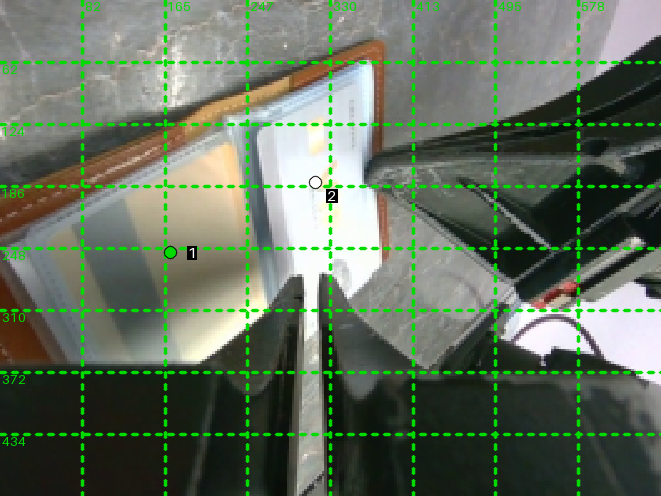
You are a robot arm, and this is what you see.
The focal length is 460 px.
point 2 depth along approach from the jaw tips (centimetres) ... 3.2
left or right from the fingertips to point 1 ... left
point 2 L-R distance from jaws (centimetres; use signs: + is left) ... -0.2
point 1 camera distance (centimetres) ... 12.2
